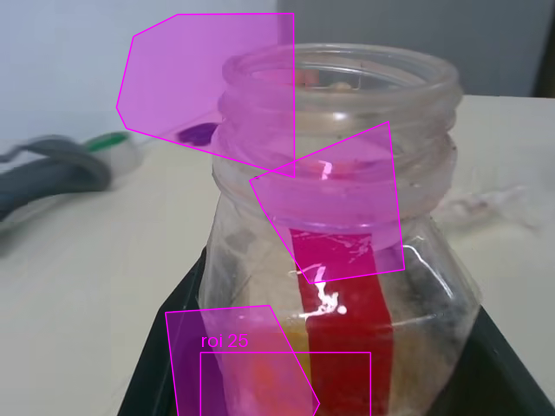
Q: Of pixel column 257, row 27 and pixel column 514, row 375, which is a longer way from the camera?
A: Pixel column 257, row 27
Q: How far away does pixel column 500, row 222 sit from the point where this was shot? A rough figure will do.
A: Roughly 28 centimeters
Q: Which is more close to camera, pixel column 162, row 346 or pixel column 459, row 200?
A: Pixel column 162, row 346
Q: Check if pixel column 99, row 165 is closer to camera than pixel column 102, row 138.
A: Yes
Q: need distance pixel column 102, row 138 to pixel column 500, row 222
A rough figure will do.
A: Roughly 51 centimeters
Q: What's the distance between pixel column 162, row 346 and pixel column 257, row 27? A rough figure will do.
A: Roughly 89 centimeters
